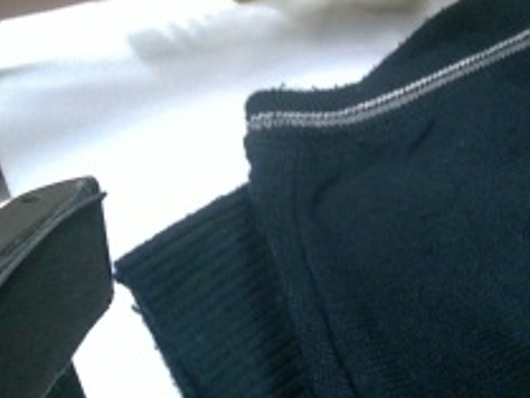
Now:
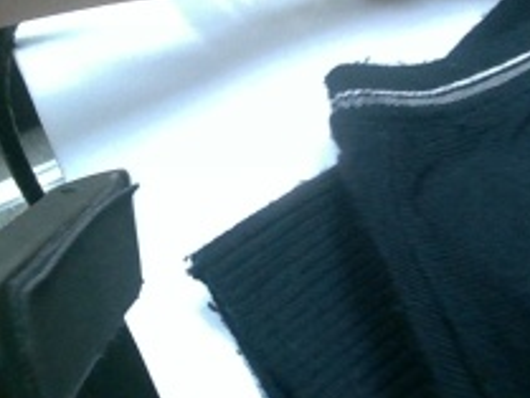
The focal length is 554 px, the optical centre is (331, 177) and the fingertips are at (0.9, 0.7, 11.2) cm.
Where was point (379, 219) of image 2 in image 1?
[277, 225]
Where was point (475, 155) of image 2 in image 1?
[370, 169]
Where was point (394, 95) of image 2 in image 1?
[302, 116]
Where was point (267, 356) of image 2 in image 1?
[177, 348]
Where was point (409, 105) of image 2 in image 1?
[315, 125]
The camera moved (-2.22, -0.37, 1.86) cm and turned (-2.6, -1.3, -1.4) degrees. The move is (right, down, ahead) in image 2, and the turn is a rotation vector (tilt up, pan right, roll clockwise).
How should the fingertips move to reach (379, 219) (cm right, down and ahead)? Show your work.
In image 1: (277, 225)
Lens distortion: small
Corrected for the turn = (277, 225) rotated by (2.6, 1.3, 1.4) degrees = (289, 199)
Disparity in x = 289 - 379 = -90 px
Pixels from centre = 289 - 331 = -42 px
Depth = (focal length · move right - pixels from centre · move ahead) / disparity = (554 · (-2.22) - (-42) · 1.86) / (-90) = (-1229.88 - (-78.12)) / (-90) = -1151.76 / (-90) = 12.8 cm
Right of the camera = (x - centre x) · depth / focal length = (379 - 331) · 12.8 / 554 = 1.1 cm
Down from the camera = (y - centre y) · depth / focal length = (219 - 177) · 12.8 / 554 = 1.0 cm
Offset = (right, down, depth) - fingertips = (1.1, 1.0, 12.8) - (0.9, 0.7, 11.2) = (0.2, 0.3, 1.6) cm
Would the fingertips close on that exact spot? maybe
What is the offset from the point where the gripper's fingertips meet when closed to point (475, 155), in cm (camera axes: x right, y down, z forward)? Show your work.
In image 1: (370, 169)
Lens distortion: small
Corrected for the turn = (370, 169) rotated by (2.6, 1.3, 1.4) degrees = (383, 145)
Disparity in x = 383 - 475 = -92 px
Pixels from centre = 383 - 331 = 52 px
Depth = (focal length · move right - pixels from centre · move ahead) / disparity = (554 · (-2.22) - 52 · 1.86) / (-92) = (-1229.88 - 96.72) / (-92) = -1326.6 / (-92) = 14.4 cm
Right of the camera = (x - centre x) · depth / focal length = (475 - 331) · 14.4 / 554 = 3.7 cm
Down from the camera = (y - centre y) · depth / focal length = (155 - 177) · 14.4 / 554 = -0.6 cm
Offset = (right, down, depth) - fingertips = (3.7, -0.6, 14.4) - (0.9, 0.7, 11.2) = (2.8, -1.3, 3.2) cm
Would the fingertips close on that exact spot? no
